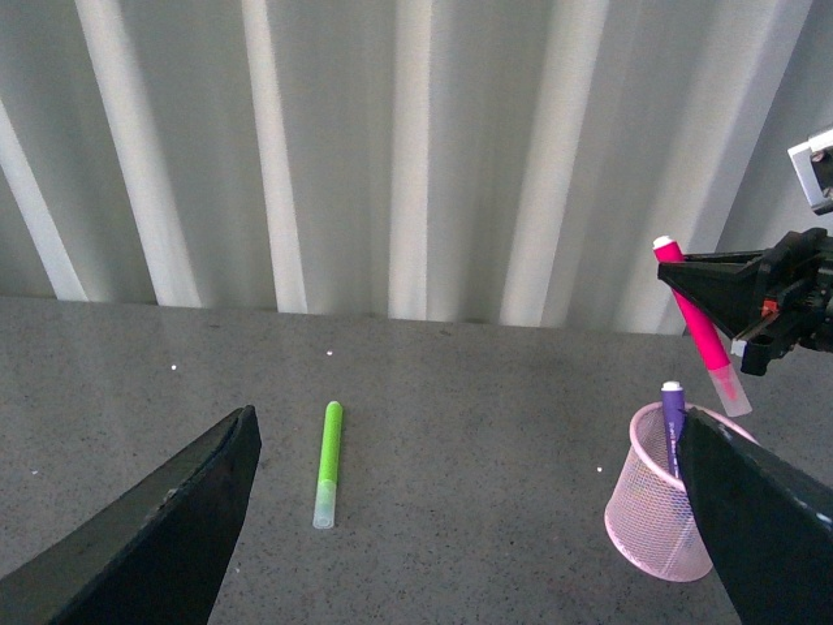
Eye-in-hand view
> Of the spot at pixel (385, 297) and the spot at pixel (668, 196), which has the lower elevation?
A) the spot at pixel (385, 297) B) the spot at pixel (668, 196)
A)
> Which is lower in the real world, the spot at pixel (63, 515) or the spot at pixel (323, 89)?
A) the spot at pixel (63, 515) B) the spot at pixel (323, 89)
A)
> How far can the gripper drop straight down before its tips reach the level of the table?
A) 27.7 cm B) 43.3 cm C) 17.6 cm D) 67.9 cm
A)
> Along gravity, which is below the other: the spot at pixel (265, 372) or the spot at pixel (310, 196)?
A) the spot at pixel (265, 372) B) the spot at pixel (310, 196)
A)
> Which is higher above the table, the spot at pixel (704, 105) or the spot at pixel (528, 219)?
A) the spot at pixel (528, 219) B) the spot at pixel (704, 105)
B)
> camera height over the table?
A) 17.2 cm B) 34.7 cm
B)
